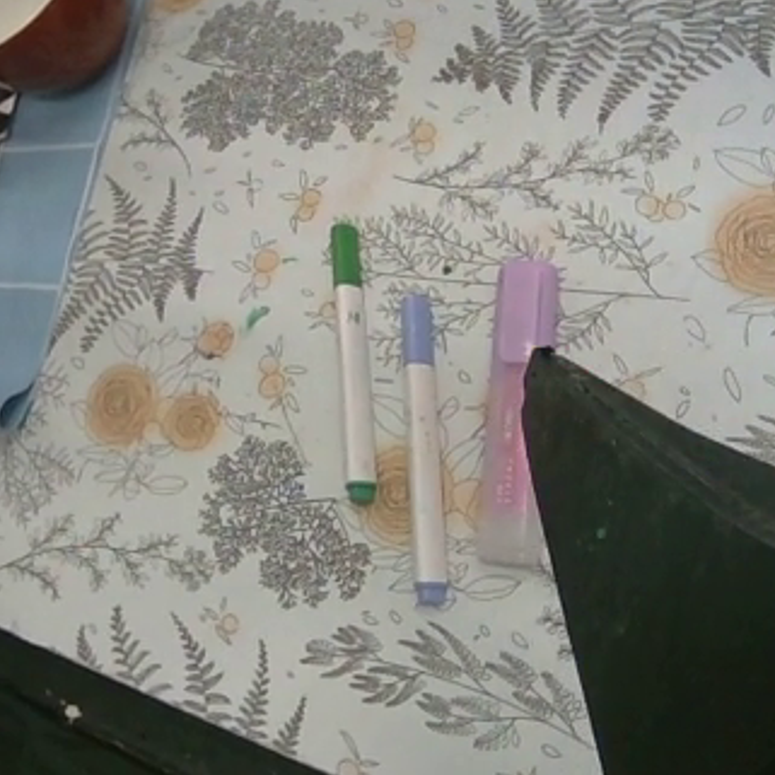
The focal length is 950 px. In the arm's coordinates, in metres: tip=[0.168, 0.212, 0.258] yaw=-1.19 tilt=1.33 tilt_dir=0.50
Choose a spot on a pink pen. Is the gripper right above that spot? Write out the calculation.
Pink pen: at (510, 537)
Where the gripper would land: (552, 558)
Error right in the image ~ -0.011 m
Error up in the image ~ 0.007 m
Image right, in the arm's axes = (cos(yaw), sin(yaw)) = (cos(-1.19), sin(-1.19)) = (0.372, -0.928)
Image up, in the arm's axes = (-sin(yaw), cos(yaw)) = (0.928, 0.372)
Move = error right * image right + error up * image up = -0.011 * (0.372, -0.928) + 0.007 * (0.928, 0.372) = (0.002, 0.013) m
Goal = tip + move = (0.168, 0.212) + (0.002, 0.013) = (0.170, 0.225) m
Length of the move = sqrt(0.002**2 + 0.013**2) = 0.013 m
Lined up (within 0.02 m)? 0.013 < 0.02, so yes
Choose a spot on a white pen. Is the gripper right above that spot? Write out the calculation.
White pen: at (430, 544)
Where the gripper would land: (552, 558)
Error right in the image ~ -0.043 m
Error up in the image ~ 0.006 m
Image right, in the arm's axes = (cos(yaw), sin(yaw)) = (cos(-1.19), sin(-1.19)) = (0.372, -0.928)
Image up, in the arm's axes = (-sin(yaw), cos(yaw)) = (0.928, 0.372)
Move = error right * image right + error up * image up = -0.043 * (0.372, -0.928) + 0.006 * (0.928, 0.372) = (-0.010, 0.042) m
Goal = tip + move = (0.168, 0.212) + (-0.010, 0.042) = (0.158, 0.254) m
Length of the move = sqrt((-0.010)**2 + 0.042**2) = 0.043 m
Lined up (within 0.02 m)? 0.043 >= 0.02, so no
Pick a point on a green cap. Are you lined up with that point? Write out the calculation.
Green cap: at (344, 235)
Where the gripper would land: (552, 558)
Error right in the image ~ -0.074 m
Error up in the image ~ 0.144 m
Image right, in the arm's axes = (cos(yaw), sin(yaw)) = (cos(-1.19), sin(-1.19)) = (0.372, -0.928)
Image up, in the arm's axes = (-sin(yaw), cos(yaw)) = (0.928, 0.372)
Move = error right * image right + error up * image up = -0.074 * (0.372, -0.928) + 0.144 * (0.928, 0.372) = (0.106, 0.122) m
Goal = tip + move = (0.168, 0.212) + (0.106, 0.122) = (0.274, 0.334) m
Length of the move = sqrt(0.106**2 + 0.122**2) = 0.162 m
Lined up (within 0.02 m)? 0.162 >= 0.02, so no
